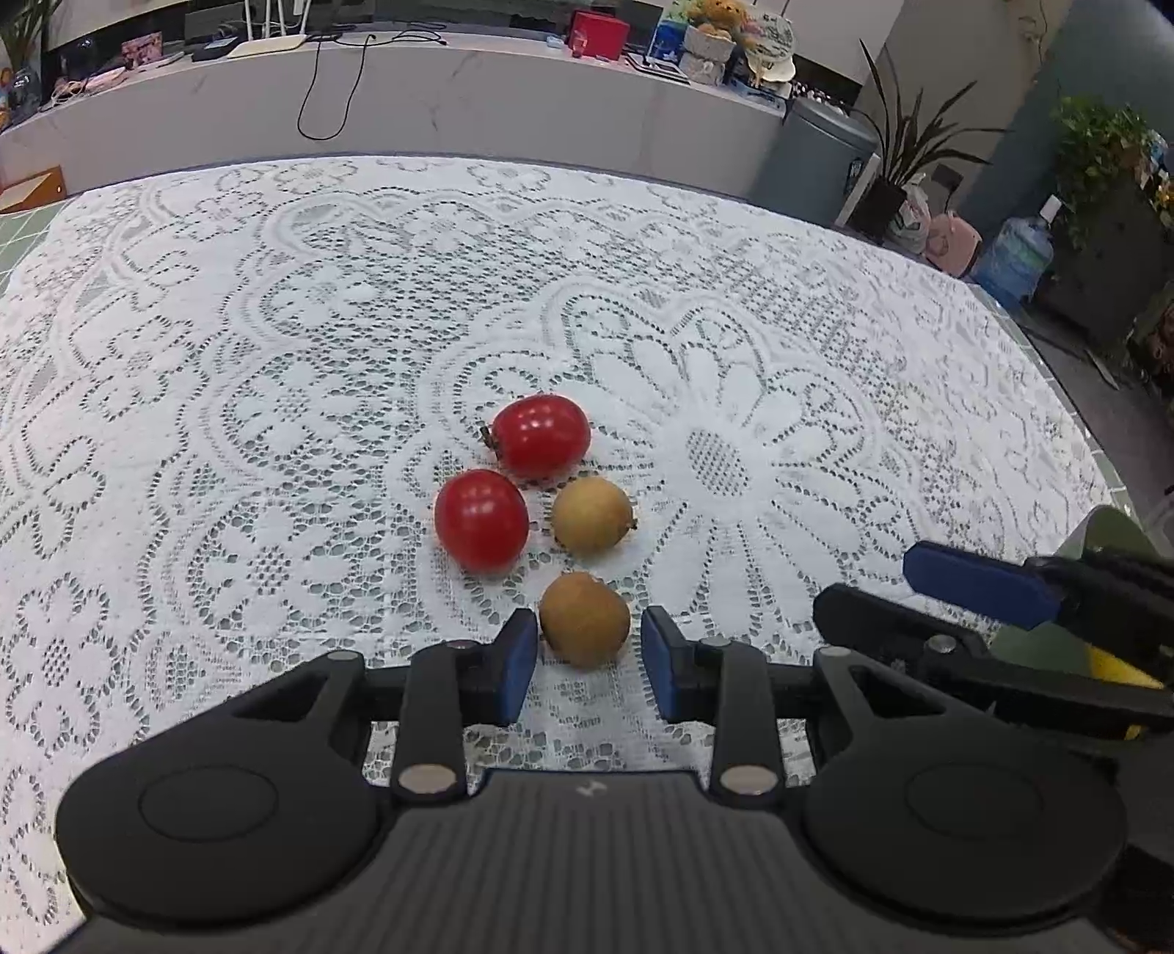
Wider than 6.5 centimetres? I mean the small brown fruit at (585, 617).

No.

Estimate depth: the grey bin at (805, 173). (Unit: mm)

1180 millimetres.

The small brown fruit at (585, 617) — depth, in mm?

153 millimetres.

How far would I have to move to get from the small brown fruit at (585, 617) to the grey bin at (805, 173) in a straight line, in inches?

57.3 inches.

